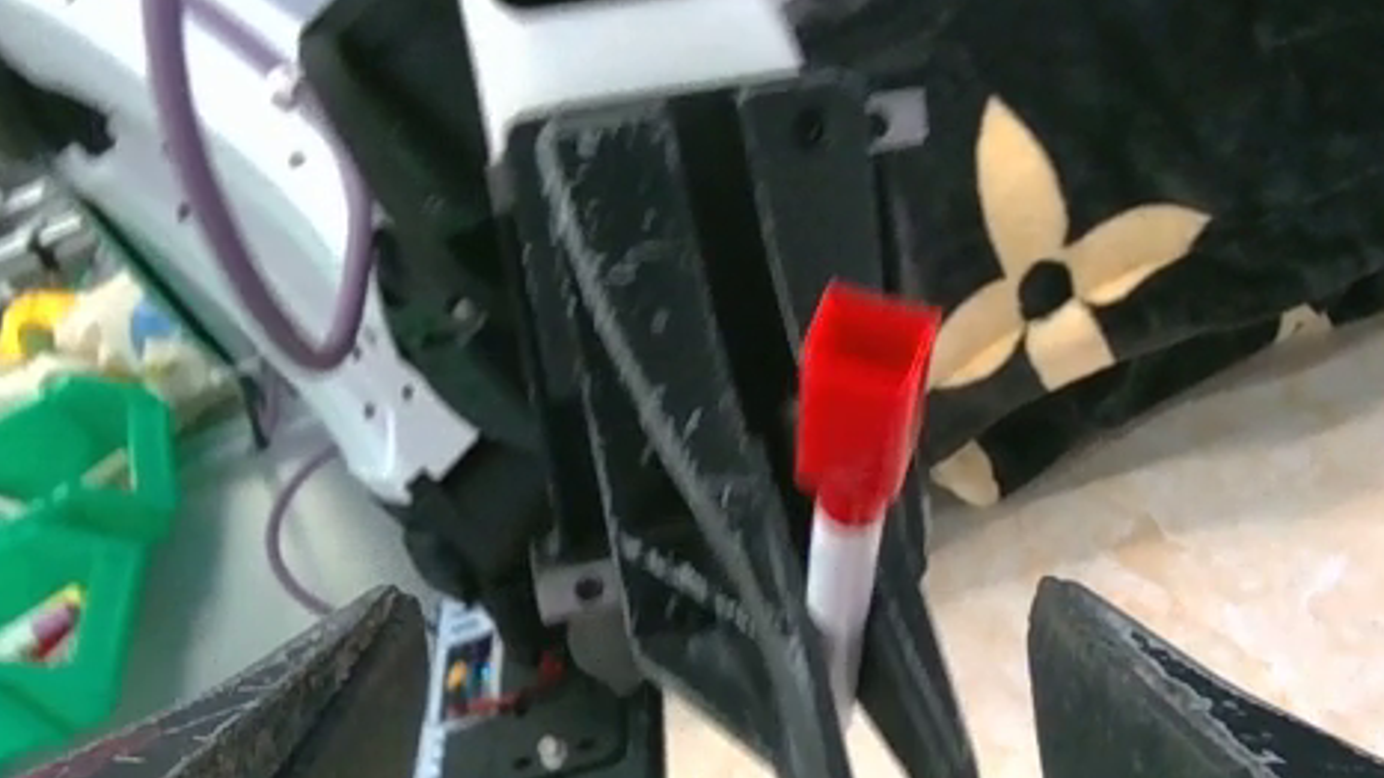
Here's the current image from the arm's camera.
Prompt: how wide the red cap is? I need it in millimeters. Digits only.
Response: 13

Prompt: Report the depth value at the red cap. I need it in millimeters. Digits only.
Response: 140

